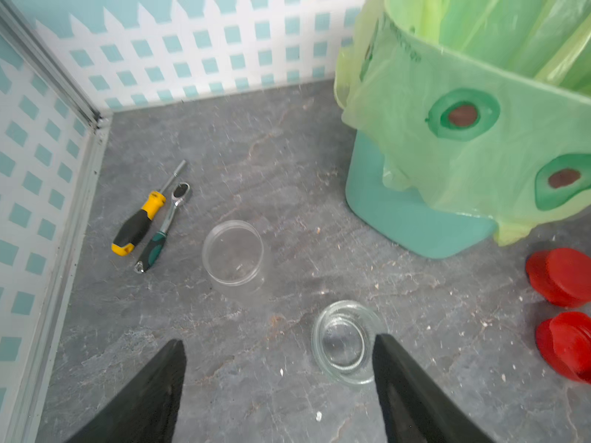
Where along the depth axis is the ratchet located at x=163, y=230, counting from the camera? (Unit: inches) 15.0in
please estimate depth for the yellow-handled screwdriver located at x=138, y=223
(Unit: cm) 36.8cm
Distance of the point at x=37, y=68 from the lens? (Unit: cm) 41.2cm
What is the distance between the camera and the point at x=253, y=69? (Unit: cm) 53.3cm
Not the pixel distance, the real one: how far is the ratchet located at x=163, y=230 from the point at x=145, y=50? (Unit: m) 0.345m
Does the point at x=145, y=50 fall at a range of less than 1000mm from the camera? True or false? true
